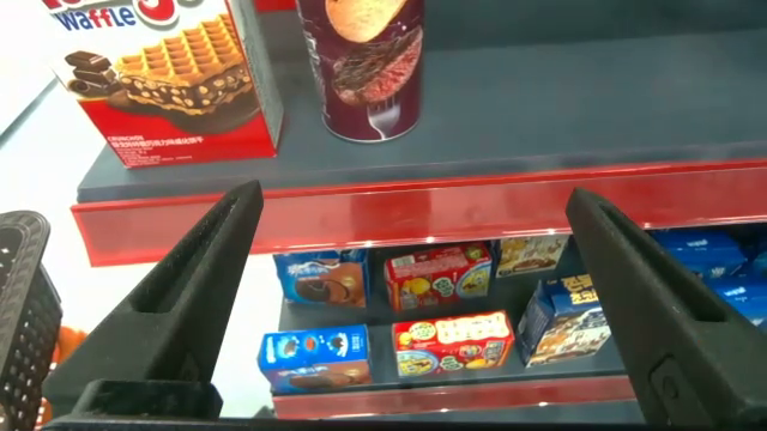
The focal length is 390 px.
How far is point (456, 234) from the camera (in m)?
0.227
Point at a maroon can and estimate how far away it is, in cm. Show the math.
Location: (364, 66)
Endpoints: (314, 71), (421, 71)
Apparent span = 421 − 314 = 107 px
Physical span ≈ 5.7 cm
Distance = focal length × physical span / apparent span = 390 × 5.7 / 107 = 20.8 cm
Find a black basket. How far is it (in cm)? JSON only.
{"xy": [18, 313], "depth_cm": 24.0}
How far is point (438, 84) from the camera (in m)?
0.268
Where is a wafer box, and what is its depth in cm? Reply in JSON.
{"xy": [168, 72], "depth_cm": 17.9}
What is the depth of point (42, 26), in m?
0.159
